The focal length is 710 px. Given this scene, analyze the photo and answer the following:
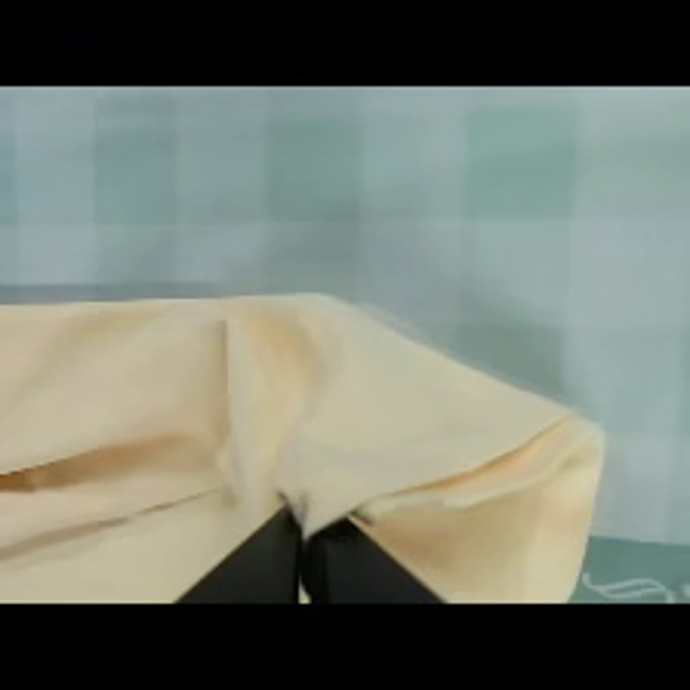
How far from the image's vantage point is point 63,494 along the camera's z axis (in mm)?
294

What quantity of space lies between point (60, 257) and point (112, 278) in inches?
1.08

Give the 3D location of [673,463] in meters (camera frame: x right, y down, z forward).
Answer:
(0.138, 0.030, 0.261)

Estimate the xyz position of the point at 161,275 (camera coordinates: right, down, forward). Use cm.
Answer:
(-6.0, -4.7, 30.6)

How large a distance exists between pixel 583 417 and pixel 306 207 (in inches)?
5.33

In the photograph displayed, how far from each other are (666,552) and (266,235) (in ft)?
0.647

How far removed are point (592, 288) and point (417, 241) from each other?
0.220 feet

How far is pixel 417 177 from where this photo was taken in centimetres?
27.3

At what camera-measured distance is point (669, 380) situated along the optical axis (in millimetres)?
259

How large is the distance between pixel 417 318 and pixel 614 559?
4.65 inches

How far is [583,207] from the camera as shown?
259 mm

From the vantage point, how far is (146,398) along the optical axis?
27.9 cm

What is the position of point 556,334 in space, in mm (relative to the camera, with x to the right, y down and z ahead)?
(97, -19, 267)

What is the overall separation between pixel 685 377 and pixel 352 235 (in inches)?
5.27

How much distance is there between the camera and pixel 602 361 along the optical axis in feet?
0.866

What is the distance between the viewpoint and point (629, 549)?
26.8 centimetres

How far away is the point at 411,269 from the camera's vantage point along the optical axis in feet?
0.912

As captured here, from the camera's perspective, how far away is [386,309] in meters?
0.282
